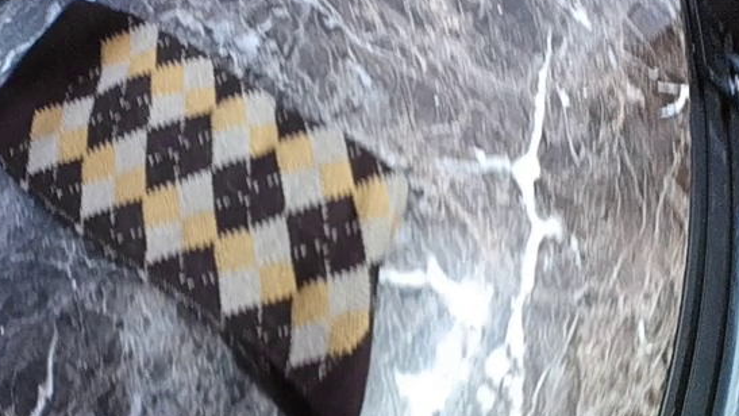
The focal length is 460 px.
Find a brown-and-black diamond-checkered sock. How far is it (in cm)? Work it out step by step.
Pixel: (254, 211)
Edges: (157, 283), (299, 117)
Span in pixels = sqrt((299 - 157)**2 + (283 - 117)**2) = 218 px
Physical span ~ 7.4 cm
Distance from the camera = focal length * physical span / span in pixels = 460 * 7.4 / 218 = 15.6 cm
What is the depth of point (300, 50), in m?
0.19
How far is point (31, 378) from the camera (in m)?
0.13
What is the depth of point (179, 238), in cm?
14.3
